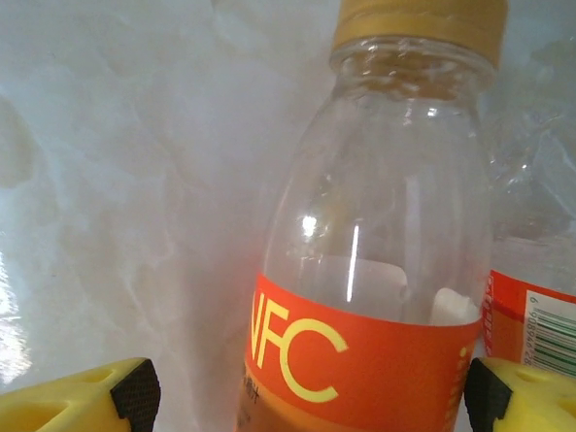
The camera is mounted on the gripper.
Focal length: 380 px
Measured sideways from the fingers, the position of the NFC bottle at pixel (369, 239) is 1.1cm right.
